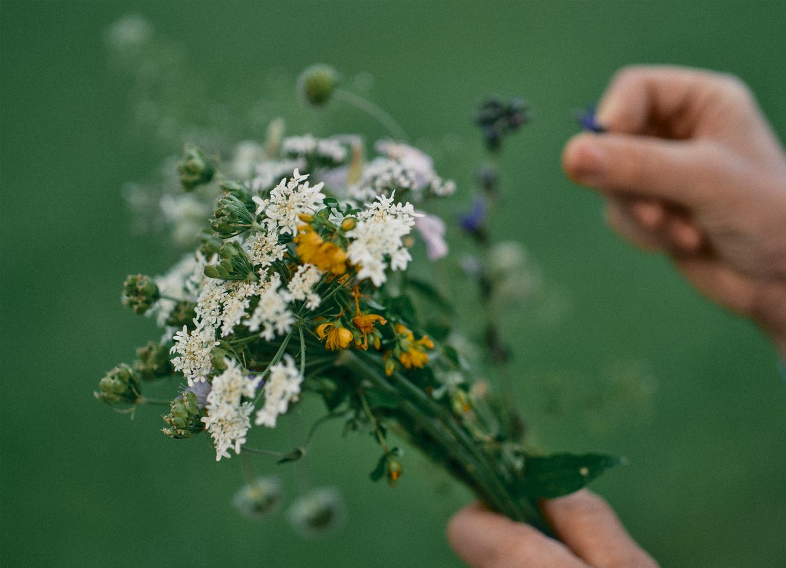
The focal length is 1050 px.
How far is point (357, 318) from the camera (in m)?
0.340
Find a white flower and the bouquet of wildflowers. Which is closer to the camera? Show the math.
White flower: at (399, 173), depth ≈ 38.5 cm
Bouquet of wildflowers: at (323, 318), depth ≈ 34.4 cm
Depths: 34.4 < 38.5
Answer: bouquet of wildflowers
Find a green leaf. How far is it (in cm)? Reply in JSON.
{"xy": [562, 473], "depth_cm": 39.6}
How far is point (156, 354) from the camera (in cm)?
36.7
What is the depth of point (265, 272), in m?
0.336
